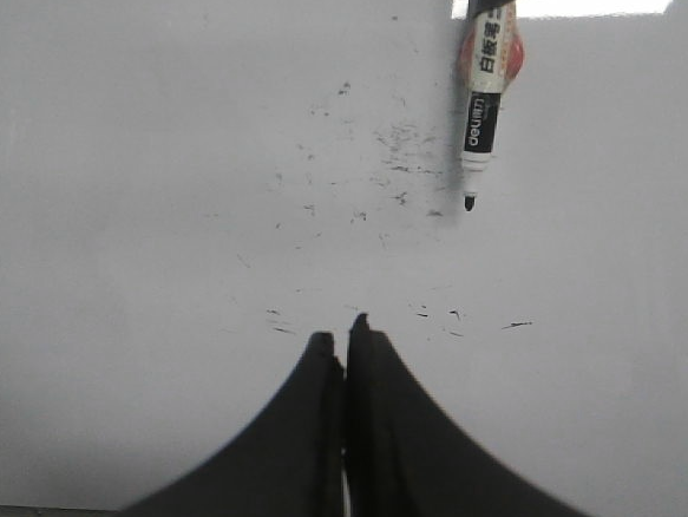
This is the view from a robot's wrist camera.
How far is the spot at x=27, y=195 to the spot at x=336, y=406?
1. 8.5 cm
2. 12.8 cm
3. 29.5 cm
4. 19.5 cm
3
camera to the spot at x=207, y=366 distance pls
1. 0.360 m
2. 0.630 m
1
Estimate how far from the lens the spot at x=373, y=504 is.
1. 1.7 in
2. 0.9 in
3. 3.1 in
3
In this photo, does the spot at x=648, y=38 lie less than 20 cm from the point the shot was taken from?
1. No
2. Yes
1
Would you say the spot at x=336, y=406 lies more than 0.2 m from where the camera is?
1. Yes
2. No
2
